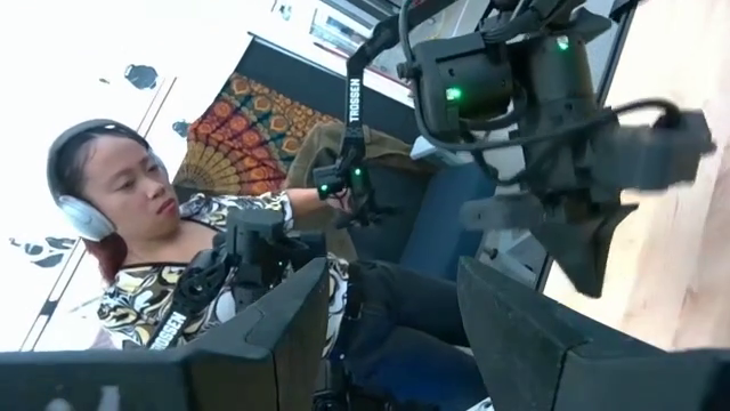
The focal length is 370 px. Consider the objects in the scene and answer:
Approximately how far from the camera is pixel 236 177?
2263 millimetres

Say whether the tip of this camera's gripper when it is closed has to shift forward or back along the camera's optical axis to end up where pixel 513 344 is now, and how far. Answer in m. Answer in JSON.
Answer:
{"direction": "back", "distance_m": 0.034}

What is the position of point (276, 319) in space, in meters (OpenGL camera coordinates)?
(-0.015, -0.021, -0.068)

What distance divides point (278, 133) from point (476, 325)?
7.770ft

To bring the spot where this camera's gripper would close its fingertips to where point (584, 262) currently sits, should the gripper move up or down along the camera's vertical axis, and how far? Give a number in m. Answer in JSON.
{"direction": "down", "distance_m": 0.024}

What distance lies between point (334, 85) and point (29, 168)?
2.202m

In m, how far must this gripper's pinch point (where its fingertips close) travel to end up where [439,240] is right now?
1.259

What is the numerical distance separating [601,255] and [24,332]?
10.200ft

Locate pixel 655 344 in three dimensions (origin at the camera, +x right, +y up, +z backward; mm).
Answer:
(249, -116, -308)

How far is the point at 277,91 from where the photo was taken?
2.379 metres

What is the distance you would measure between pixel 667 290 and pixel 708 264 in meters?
0.036

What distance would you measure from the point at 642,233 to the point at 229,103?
2335mm

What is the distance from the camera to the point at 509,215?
0.793ft

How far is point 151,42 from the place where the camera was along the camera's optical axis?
2.954 meters

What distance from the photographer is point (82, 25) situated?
9.482 ft

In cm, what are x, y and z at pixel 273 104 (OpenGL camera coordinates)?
(-55.5, 65.0, -236.1)

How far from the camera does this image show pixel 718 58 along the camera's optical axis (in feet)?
1.208

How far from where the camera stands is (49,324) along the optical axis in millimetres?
2229

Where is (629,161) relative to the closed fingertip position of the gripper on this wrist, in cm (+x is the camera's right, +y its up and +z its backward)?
(15.4, 4.6, -11.5)

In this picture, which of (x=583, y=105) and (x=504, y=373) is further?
(x=583, y=105)

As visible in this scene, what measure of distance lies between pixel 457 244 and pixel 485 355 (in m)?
1.187

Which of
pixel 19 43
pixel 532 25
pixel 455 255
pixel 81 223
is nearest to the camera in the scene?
pixel 532 25

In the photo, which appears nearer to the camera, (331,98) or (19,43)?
(331,98)

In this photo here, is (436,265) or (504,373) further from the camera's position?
(436,265)

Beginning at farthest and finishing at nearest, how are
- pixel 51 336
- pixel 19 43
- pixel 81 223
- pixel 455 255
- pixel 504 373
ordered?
pixel 19 43 > pixel 51 336 > pixel 455 255 > pixel 81 223 > pixel 504 373

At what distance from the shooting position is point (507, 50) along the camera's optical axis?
269 millimetres

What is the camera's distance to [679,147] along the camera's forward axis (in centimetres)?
20.9
